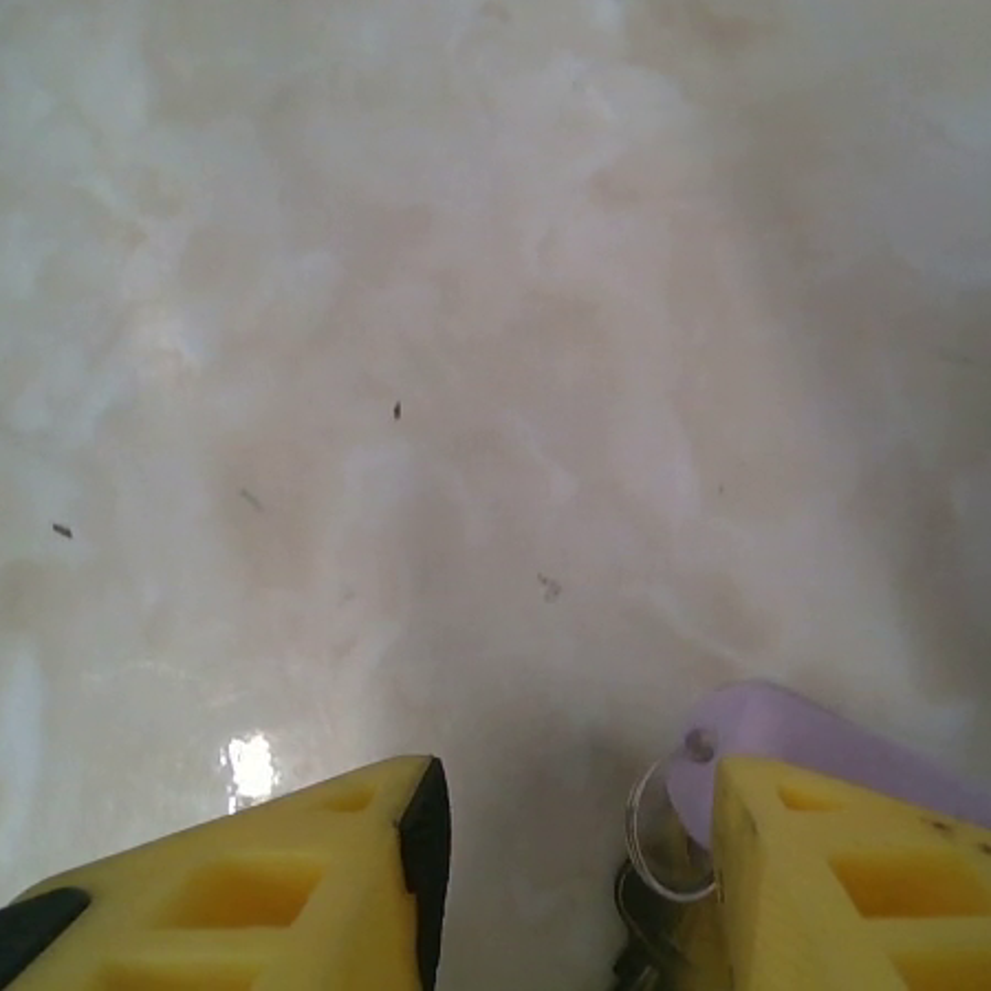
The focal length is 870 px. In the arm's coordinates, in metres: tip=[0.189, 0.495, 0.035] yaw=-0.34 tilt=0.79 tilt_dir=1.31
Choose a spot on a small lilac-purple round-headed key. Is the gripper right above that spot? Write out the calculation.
Small lilac-purple round-headed key: pixel (771, 721)
Where the gripper would land: (590, 794)
Offset right in the image ≈ 0.024 m
Offset up in the image ≈ 0.010 m
Image right, in the arm's axes = (cos(yaw), sin(yaw)) = (cos(-0.34), sin(-0.34)) = (0.943, -0.333)
Image up, in the arm's axes = (-sin(yaw), cos(yaw)) = (0.333, 0.943)
Move = offset right * image right + offset up * image up = 0.024 * (0.943, -0.333) + 0.010 * (0.333, 0.943) = (0.026, 0.001) m
New position = tip + move = (0.189, 0.495) + (0.026, 0.001) = (0.215, 0.496) m
Length of the move = sqrt(0.026^2 + 0.001^2) = 0.026 m
Lined up (within 0.02 m)? 0.026 >= 0.02, so no
